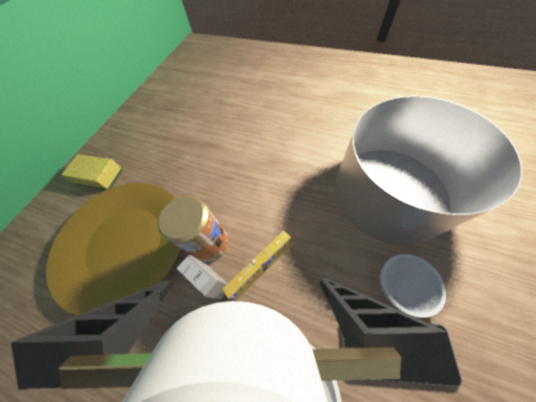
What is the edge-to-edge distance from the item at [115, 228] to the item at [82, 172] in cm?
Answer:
1.6 centimeters
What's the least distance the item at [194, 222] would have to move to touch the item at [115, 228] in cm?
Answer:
0.9 centimeters
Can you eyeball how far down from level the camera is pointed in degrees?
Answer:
62°
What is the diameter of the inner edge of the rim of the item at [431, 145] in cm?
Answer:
20.3 centimeters
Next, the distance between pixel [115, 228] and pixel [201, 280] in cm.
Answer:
24.3 centimeters
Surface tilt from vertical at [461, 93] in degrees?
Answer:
90°
